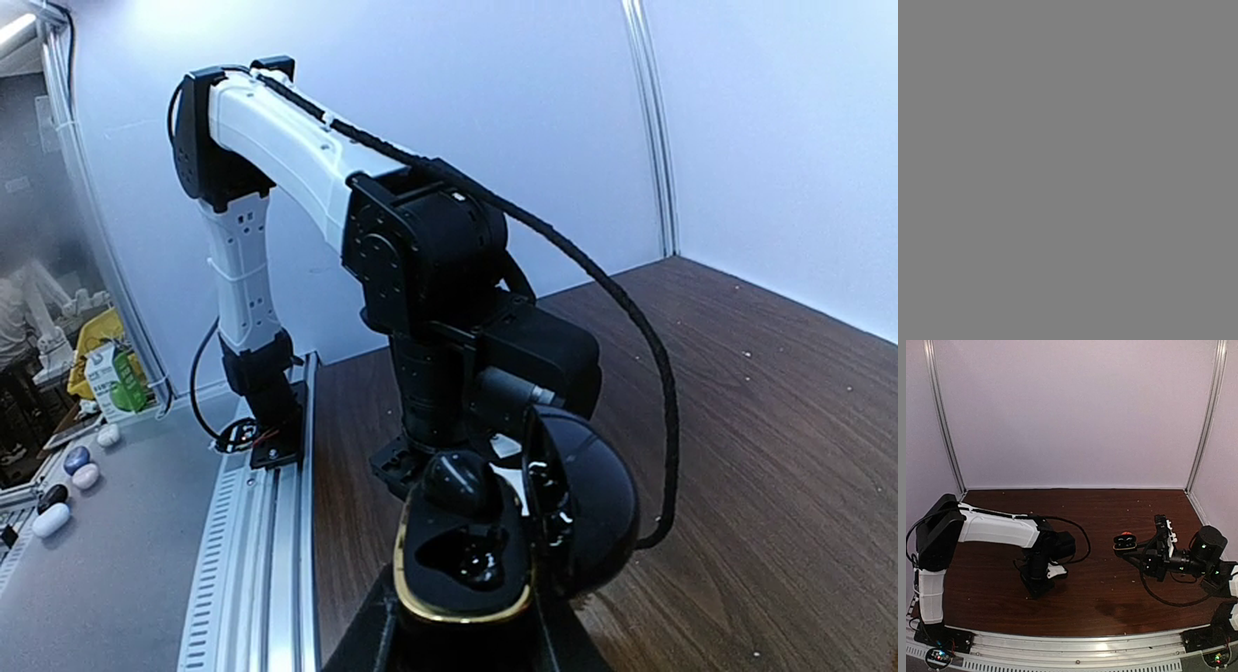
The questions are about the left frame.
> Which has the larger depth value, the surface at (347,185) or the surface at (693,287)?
surface at (693,287)
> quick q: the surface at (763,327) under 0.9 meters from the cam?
yes
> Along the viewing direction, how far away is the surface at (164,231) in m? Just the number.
0.659
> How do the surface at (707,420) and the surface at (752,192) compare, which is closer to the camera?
surface at (707,420)
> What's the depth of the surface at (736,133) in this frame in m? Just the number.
0.620
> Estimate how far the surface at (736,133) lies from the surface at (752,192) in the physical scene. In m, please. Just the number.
0.100
